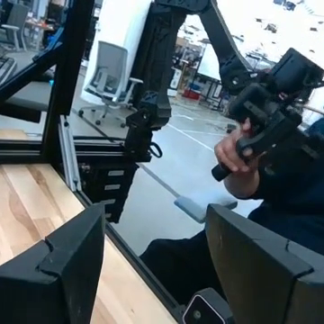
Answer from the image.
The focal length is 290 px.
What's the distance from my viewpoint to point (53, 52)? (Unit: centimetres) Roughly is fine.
Point (53, 52) sits 49 centimetres from the camera.

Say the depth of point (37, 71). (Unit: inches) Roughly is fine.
Point (37, 71) has a depth from the camera of 19 inches.

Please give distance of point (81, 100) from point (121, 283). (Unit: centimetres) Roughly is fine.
The straight-line distance between point (81, 100) and point (121, 283) is 348 centimetres.

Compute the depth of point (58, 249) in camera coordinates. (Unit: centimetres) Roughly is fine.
The depth of point (58, 249) is 7 centimetres.

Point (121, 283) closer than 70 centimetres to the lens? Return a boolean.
True

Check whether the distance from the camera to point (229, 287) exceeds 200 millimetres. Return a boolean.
False

